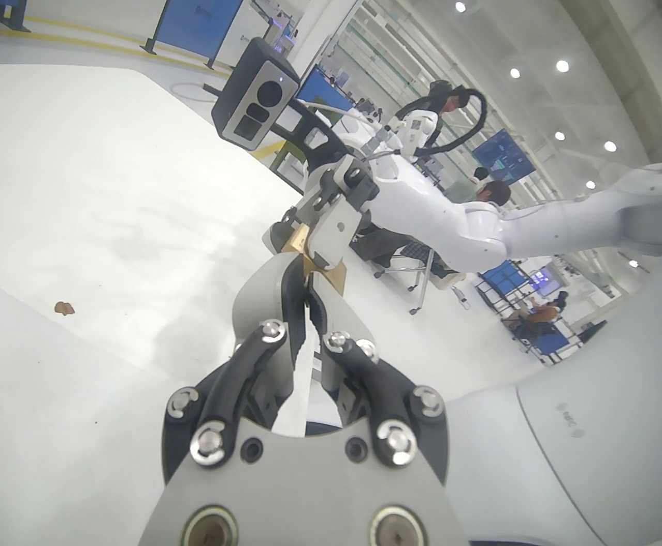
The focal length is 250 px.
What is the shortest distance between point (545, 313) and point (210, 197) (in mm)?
5613

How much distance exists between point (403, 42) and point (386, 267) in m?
4.044

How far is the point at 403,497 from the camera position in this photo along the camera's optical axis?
4.9 centimetres

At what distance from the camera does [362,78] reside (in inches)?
187.03

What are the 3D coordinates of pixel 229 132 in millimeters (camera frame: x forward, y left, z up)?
(179, 76, 106)

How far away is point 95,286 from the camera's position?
0.197 metres

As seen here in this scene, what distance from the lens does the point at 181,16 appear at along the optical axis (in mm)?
2385

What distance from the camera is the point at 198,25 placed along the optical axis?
8.844ft

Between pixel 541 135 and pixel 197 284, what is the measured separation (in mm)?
5802

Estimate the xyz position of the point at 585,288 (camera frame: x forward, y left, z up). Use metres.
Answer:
(4.462, -4.597, -0.273)

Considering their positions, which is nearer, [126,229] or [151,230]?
[126,229]

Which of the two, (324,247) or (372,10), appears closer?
(324,247)

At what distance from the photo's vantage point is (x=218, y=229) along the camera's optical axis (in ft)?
1.176

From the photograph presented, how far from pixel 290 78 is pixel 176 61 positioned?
3.880 meters

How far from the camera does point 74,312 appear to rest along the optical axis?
0.174 metres

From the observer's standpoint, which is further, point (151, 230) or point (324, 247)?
point (151, 230)

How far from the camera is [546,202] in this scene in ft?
1.449

